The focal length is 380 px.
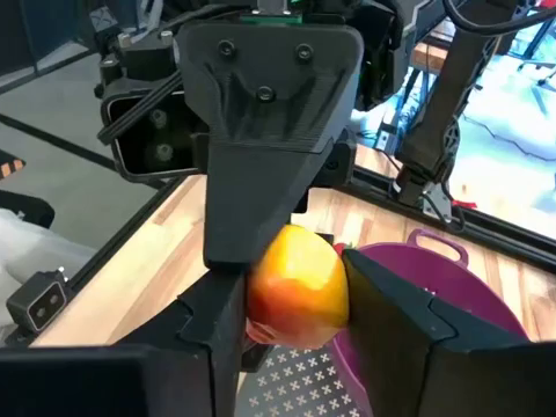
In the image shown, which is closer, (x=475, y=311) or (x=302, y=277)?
(x=302, y=277)

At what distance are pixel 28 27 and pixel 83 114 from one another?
0.768m

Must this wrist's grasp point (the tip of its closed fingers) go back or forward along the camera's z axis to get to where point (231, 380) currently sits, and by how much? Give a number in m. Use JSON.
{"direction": "back", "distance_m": 0.029}

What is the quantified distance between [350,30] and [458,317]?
3.45 inches

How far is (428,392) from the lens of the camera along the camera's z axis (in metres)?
0.062

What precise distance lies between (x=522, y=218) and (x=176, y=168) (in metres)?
0.761

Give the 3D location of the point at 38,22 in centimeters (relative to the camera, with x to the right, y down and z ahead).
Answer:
(-155.0, -120.5, 236.6)

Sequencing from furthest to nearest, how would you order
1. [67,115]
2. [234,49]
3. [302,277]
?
[67,115], [234,49], [302,277]

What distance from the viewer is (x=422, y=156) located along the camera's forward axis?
600 mm

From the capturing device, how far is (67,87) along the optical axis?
7.487 ft

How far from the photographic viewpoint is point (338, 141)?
169 millimetres

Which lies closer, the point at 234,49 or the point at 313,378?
the point at 234,49

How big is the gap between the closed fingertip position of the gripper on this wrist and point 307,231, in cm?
1.4

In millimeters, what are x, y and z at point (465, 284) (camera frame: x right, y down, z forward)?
(151, 61, 310)

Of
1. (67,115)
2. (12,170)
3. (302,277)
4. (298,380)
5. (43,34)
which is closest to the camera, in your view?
(302,277)

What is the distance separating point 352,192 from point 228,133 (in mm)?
597

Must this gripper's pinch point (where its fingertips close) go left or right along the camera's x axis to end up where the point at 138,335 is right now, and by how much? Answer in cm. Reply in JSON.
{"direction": "left", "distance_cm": 3.0}

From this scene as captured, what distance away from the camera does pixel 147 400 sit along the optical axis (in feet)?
0.120

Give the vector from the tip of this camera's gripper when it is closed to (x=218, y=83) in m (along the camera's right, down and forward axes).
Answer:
(-0.026, -0.057, 0.008)

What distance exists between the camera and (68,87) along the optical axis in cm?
228.5

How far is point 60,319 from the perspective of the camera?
41.4 cm

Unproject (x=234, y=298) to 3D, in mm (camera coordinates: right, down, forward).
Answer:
(-9, 19, 80)

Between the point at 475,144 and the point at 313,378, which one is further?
the point at 475,144

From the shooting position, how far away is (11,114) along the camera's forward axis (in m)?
1.974

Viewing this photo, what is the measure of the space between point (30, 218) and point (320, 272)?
84.4cm

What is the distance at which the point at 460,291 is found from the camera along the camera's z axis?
1.018 feet

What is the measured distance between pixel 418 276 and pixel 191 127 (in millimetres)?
233
